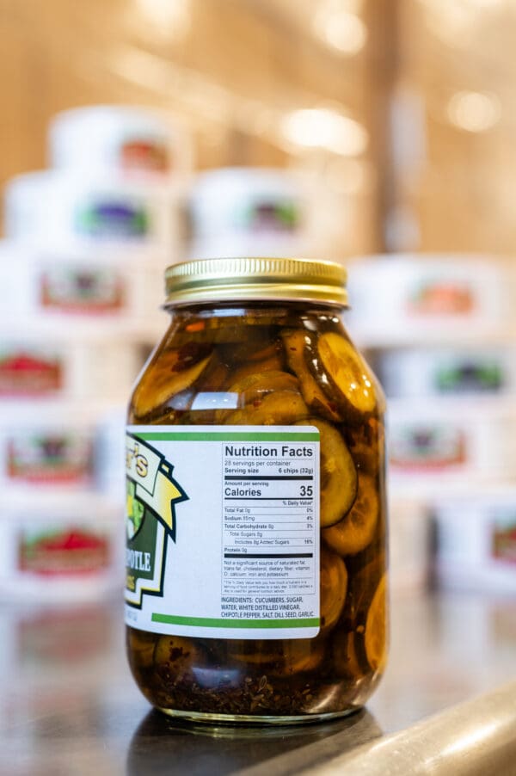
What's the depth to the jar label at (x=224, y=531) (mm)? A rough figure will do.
600 millimetres.
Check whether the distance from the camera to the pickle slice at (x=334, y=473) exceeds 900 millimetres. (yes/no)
No.
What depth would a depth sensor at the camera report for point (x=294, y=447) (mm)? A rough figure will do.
603 millimetres.
